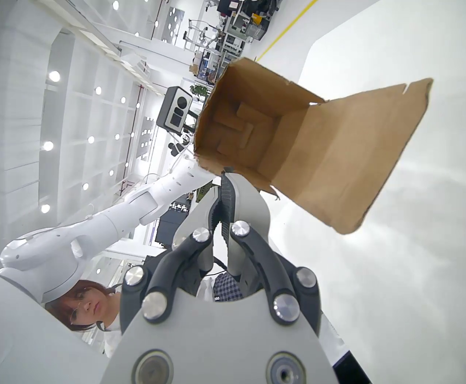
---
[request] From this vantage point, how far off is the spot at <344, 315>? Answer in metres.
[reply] 0.273
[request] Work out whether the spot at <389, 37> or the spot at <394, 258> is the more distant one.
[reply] spot at <389, 37>
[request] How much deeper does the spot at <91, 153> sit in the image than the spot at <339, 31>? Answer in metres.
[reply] 3.983
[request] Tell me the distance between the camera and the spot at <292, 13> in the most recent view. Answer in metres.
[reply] 2.030
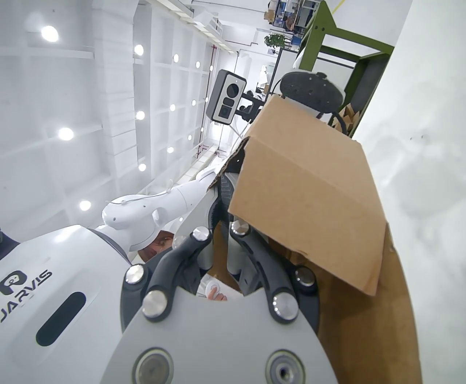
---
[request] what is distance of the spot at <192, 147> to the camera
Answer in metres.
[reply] 6.650
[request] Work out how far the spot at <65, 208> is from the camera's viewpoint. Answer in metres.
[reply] 3.345
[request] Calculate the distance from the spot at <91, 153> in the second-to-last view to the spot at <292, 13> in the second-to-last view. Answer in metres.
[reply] 5.252
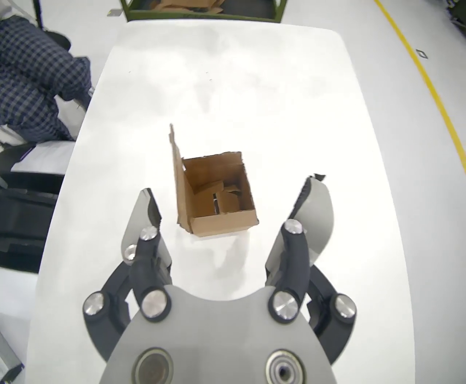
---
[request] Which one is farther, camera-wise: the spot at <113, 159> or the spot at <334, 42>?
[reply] spot at <334, 42>
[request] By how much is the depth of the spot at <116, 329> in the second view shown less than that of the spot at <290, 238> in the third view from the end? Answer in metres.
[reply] 0.211
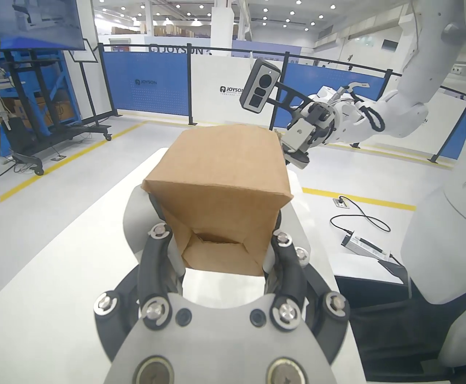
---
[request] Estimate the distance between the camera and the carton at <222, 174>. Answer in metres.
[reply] 0.093
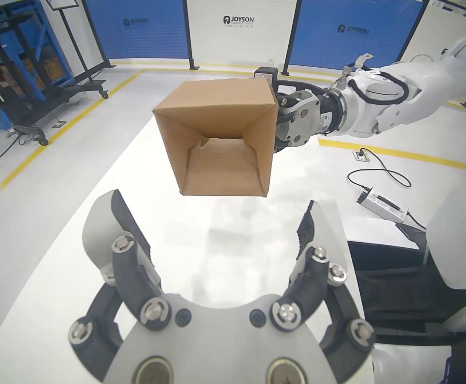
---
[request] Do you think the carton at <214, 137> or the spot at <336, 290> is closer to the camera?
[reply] spot at <336, 290>
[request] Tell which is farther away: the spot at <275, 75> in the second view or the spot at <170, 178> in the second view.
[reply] spot at <170, 178> in the second view
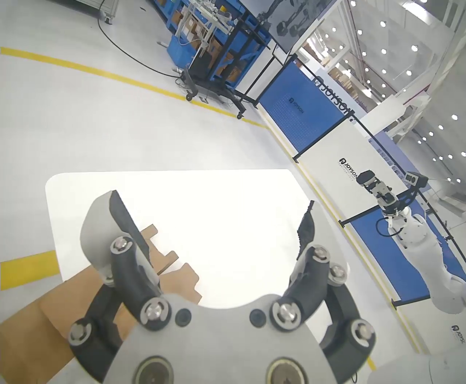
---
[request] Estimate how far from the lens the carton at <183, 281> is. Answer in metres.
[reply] 0.278
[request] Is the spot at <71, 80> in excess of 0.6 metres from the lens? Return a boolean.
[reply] True
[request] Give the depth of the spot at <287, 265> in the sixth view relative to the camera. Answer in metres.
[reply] 0.522
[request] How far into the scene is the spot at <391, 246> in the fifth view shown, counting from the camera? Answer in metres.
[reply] 0.587
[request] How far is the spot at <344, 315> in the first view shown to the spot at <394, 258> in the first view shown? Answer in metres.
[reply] 0.125
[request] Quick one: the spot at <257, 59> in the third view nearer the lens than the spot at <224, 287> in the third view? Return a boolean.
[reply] False
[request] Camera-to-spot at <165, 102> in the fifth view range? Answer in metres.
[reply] 0.121
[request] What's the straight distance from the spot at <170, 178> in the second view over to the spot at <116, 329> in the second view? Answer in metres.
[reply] 5.928
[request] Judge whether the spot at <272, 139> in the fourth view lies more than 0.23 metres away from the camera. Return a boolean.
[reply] False
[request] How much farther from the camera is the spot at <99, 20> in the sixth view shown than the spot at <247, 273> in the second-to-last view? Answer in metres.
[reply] 1.582
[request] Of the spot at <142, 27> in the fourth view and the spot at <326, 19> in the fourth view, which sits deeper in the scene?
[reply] spot at <326, 19> in the fourth view
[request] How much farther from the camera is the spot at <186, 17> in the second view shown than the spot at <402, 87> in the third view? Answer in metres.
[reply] 2.772
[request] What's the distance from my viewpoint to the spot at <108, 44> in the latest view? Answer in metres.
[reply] 1.700
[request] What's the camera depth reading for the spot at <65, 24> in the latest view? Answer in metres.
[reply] 1.450
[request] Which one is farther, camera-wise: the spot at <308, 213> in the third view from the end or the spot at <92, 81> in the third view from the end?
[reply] spot at <92, 81> in the third view from the end
